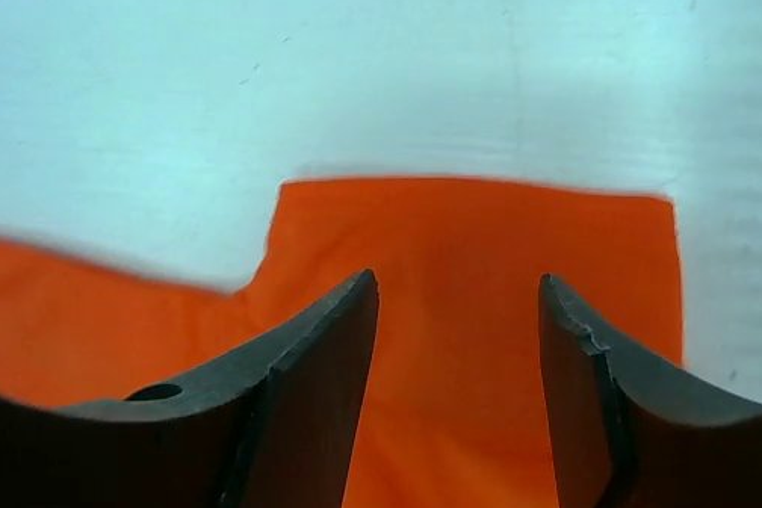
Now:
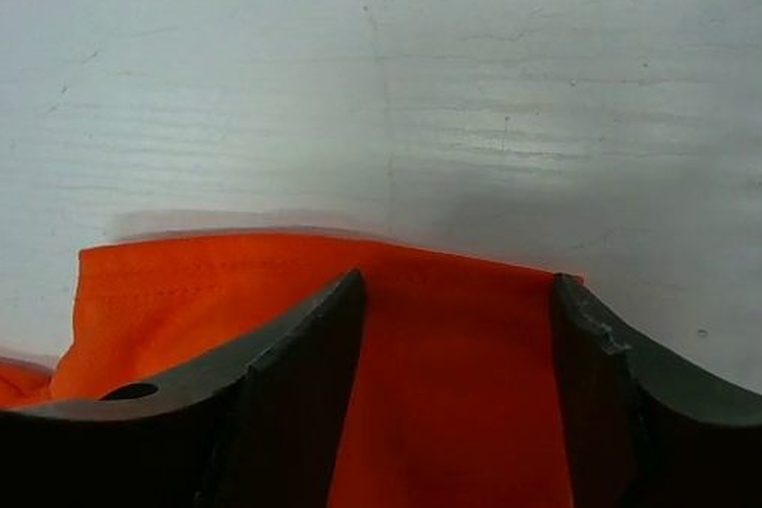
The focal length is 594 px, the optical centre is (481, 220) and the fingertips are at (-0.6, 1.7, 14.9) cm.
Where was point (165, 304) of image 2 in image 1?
[344, 228]
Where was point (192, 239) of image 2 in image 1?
[365, 179]
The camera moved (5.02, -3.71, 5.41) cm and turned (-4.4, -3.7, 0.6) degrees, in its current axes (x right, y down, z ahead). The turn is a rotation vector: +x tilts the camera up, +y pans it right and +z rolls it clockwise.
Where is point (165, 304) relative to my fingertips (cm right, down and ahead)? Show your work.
Match in image 1: (344, 228)
Lens distortion: small
With the camera's turn undone = (344, 228) rotated by (4.4, 3.7, -0.6) degrees = (384, 184)
Shift in x = 384 − 165 = 219 px
Pixels from centre = 384 − 481 = -97 px
Depth = (focal length × move right − pixels from centre × move ahead) ÷ shift = (594 × 5.02 − (-97) × 5.41) ÷ 219 = (2981.88 − (-524.77)) ÷ 219 = 3506.65 ÷ 219 = 16.0 cm
Right of the camera = (x − centre x) × depth ÷ focal length = (165 − 481) × 16.0 ÷ 594 = -8.5 cm
Down from the camera = (y − centre y) × depth ÷ focal length = (304 − 220) × 16.0 ÷ 594 = 2.3 cm
From the fingertips = (right, down, depth) − fingertips = (-8.5, 2.3, 16.0) − (-0.6, 1.7, 14.9) = (-7.9, 0.6, 1.1) cm
Between the fingers? no
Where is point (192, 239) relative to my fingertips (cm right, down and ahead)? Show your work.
Match in image 1: (365, 179)
Lens distortion: small
With the camera's turn undone = (365, 179) rotated by (4.4, 3.7, -0.6) degrees = (403, 135)
Shift in x = 403 − 192 = 211 px
Pixels from centre = 403 − 481 = -78 px
Depth = (focal length × move right − pixels from centre × move ahead) ÷ shift = (594 × 5.02 − (-78) × 5.41) ÷ 211 = (2981.88 − (-421.98)) ÷ 211 = 3403.86 ÷ 211 = 16.1 cm
Right of the camera = (x − centre x) × depth ÷ focal length = (192 − 481) × 16.1 ÷ 594 = -7.8 cm
Down from the camera = (y − centre y) × depth ÷ focal length = (239 − 220) × 16.1 ÷ 594 = 0.5 cm
From the fingertips = (right, down, depth) − fingertips = (-7.8, 0.5, 16.1) − (-0.6, 1.7, 14.9) = (-7.2, -1.2, 1.2) cm
Between the fingers? no
